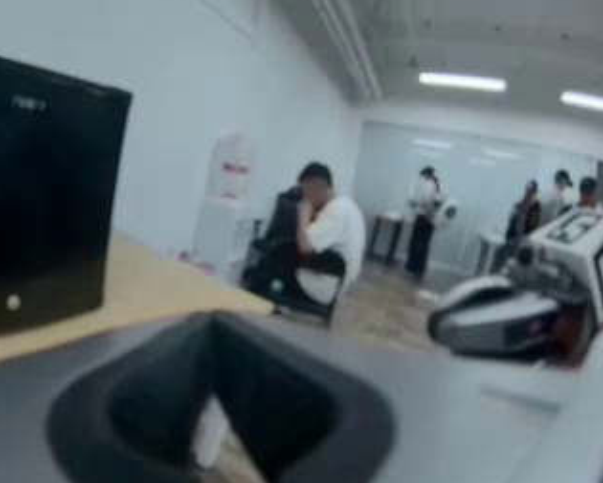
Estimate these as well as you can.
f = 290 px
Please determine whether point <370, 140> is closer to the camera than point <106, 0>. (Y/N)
N
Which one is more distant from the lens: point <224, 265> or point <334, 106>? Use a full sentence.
Comparing point <224, 265> with point <334, 106>, the object at greater depth is point <334, 106>.
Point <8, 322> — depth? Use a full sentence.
Point <8, 322> has a depth from the camera of 0.34 meters.
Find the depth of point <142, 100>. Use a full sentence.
The camera sees point <142, 100> at a depth of 1.23 meters.
